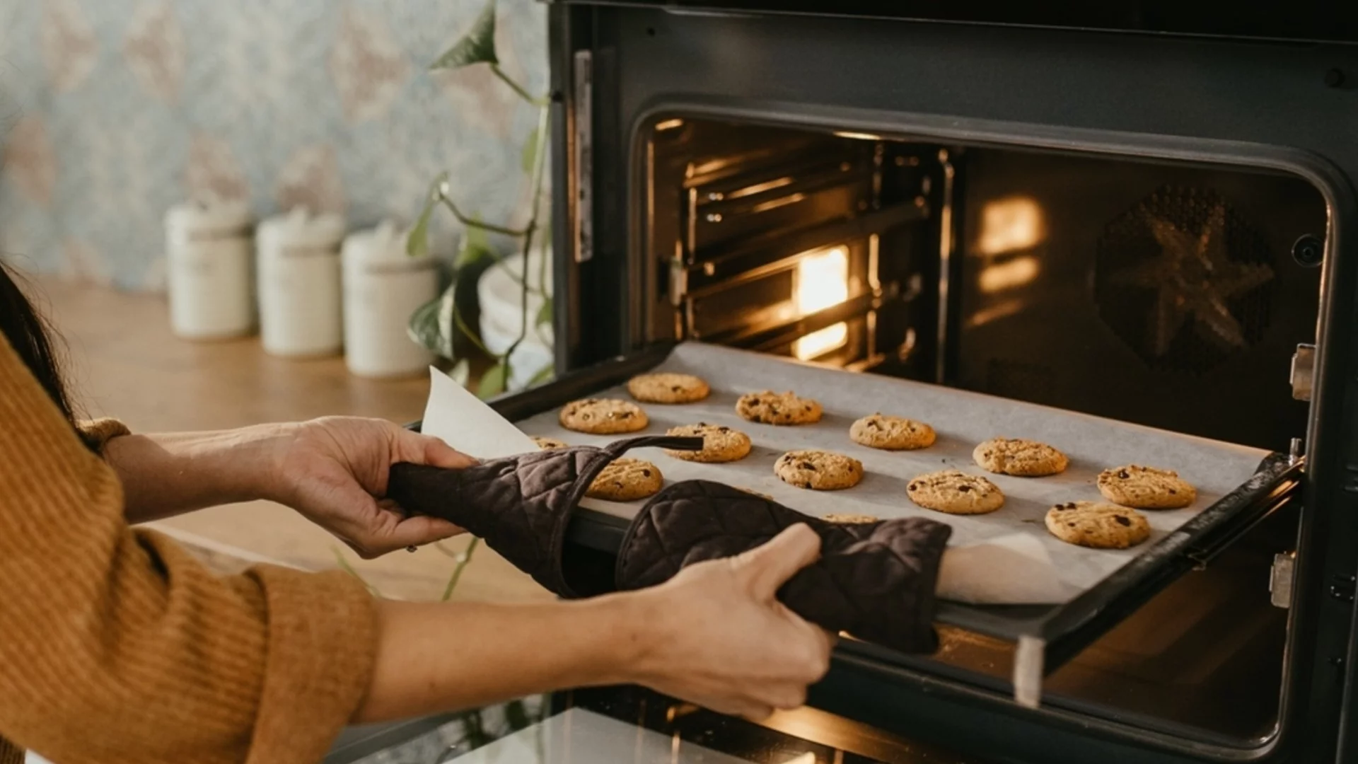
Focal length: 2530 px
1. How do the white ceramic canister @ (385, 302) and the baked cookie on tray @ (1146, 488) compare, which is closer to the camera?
the baked cookie on tray
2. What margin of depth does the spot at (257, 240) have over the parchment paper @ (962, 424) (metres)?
0.8 m
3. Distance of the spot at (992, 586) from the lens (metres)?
1.3 m
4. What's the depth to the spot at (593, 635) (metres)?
1.3 m
